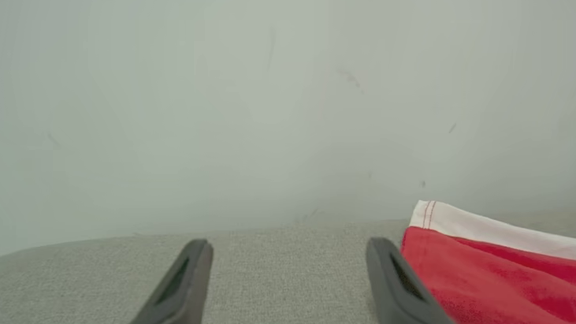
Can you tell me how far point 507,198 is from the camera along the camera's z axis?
65.5 cm

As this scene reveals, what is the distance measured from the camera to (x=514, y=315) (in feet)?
0.669

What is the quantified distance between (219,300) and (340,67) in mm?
370

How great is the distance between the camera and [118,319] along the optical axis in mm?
257

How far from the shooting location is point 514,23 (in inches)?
20.92

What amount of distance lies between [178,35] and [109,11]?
0.086 m

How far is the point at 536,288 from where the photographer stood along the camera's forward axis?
0.759 ft

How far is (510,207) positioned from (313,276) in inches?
20.37

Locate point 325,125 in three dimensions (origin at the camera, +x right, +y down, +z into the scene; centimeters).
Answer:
(5.3, -5.0, 57.1)

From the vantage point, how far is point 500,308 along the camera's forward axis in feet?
0.686

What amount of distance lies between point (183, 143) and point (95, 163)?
13.4 centimetres

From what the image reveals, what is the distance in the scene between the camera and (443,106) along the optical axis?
1.884 ft

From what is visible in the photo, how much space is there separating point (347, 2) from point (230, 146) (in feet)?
0.806

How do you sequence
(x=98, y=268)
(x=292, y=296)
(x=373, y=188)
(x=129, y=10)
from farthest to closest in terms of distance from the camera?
(x=373, y=188)
(x=129, y=10)
(x=98, y=268)
(x=292, y=296)

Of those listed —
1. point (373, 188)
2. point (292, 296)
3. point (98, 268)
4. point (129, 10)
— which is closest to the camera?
point (292, 296)

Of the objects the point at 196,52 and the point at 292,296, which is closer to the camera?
the point at 292,296

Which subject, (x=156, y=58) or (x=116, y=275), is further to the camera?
(x=156, y=58)

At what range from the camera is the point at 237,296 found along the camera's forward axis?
271 mm

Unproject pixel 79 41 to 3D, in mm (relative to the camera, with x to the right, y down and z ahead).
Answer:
(-263, -152, 495)

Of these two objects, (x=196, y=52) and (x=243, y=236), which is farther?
(x=196, y=52)

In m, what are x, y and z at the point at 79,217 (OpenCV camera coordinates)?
(-0.332, 0.090, 0.603)

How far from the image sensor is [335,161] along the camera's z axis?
597mm

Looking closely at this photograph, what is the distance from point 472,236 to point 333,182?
31.9cm
